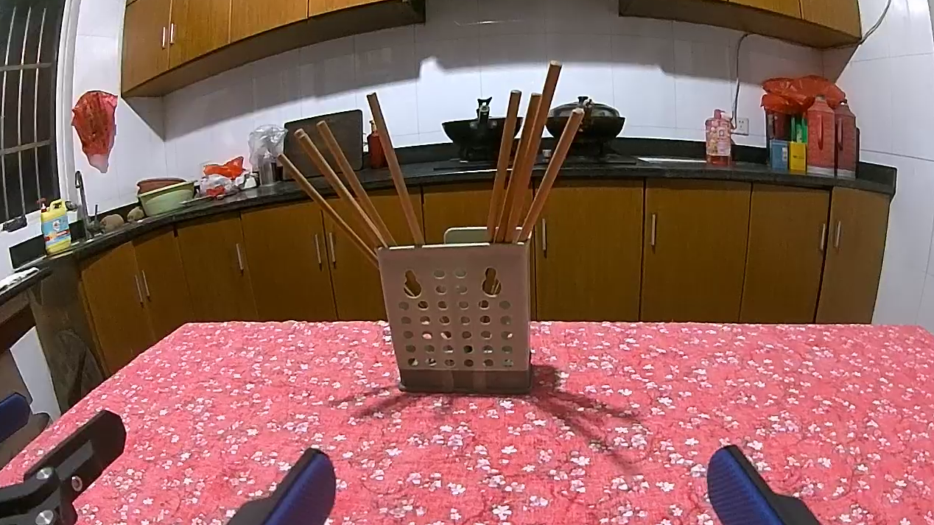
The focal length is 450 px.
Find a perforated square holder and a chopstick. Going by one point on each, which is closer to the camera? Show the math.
Perforated square holder: at (457, 301), depth ≈ 38.8 cm
Chopstick: at (375, 104), depth ≈ 29.4 cm
Comparison: 29.4 < 38.8
Answer: chopstick
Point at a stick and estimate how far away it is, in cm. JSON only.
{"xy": [546, 181], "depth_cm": 33.0}
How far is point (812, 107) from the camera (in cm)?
151.3
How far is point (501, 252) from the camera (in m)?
0.365
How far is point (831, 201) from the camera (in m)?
1.442
